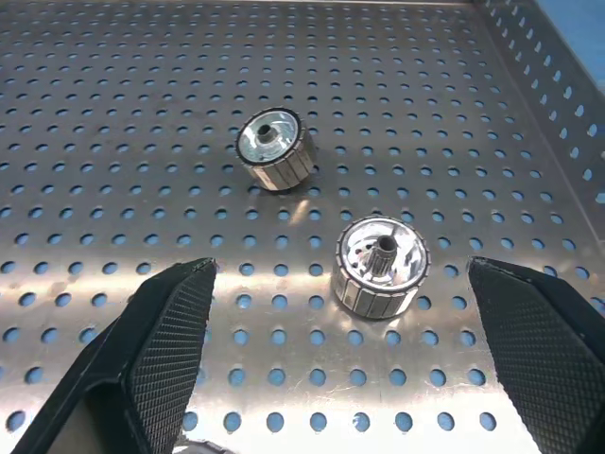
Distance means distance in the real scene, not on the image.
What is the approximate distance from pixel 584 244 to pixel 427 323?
0.11 metres

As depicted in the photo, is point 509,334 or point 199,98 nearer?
point 509,334

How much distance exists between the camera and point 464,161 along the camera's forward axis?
0.25 m

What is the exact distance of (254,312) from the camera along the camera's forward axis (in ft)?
0.60

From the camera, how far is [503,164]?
9.60 inches

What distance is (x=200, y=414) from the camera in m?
0.16

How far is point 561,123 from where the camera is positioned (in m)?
0.25

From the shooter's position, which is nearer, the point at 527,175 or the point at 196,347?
the point at 196,347

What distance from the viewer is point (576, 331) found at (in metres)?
0.07

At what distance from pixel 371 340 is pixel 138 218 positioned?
14.3cm

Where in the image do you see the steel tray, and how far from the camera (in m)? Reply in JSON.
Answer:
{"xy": [113, 114], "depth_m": 0.262}

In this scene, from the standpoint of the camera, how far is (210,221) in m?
0.21

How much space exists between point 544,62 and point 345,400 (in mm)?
276

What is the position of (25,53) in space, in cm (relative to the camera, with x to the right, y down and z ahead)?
(-21.9, -14.3, 29.9)

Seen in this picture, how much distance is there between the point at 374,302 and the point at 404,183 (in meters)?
0.09

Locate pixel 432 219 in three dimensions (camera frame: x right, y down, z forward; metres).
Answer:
(0.079, -0.006, 0.218)

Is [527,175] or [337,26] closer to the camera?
[527,175]

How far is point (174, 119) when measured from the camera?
26.0cm
